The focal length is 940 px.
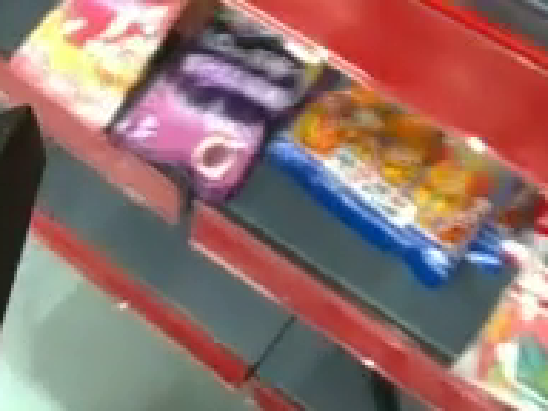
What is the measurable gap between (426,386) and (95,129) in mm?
328

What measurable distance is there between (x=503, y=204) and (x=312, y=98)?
0.544 ft

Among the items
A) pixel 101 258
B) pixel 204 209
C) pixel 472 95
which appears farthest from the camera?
pixel 101 258

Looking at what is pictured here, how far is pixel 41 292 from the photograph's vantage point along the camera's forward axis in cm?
124.8

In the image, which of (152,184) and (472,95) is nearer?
(472,95)

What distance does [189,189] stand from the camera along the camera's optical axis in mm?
713

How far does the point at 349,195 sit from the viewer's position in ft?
2.176

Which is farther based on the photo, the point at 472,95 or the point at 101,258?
the point at 101,258

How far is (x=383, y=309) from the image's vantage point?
654mm

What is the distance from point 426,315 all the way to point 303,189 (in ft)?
0.425

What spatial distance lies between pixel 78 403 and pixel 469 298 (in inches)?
27.08

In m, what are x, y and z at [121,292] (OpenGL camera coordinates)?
(-0.184, -0.106, -1.156)

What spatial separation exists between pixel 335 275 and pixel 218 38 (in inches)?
8.69

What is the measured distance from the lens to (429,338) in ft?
2.101

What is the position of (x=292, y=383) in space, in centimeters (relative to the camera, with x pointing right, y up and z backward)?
(2.2, -19.8, -104.8)

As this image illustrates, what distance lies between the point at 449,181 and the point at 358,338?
5.11 inches

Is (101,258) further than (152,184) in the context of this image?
Yes

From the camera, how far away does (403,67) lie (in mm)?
279

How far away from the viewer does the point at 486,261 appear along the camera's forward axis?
2.118 feet

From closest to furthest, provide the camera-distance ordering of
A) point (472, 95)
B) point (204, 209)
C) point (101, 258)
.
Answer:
1. point (472, 95)
2. point (204, 209)
3. point (101, 258)

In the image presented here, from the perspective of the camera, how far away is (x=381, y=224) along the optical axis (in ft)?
2.136

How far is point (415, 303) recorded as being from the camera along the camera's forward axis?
2.127 feet

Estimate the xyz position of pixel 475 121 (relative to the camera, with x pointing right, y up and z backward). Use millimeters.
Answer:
(59, 25, -273)
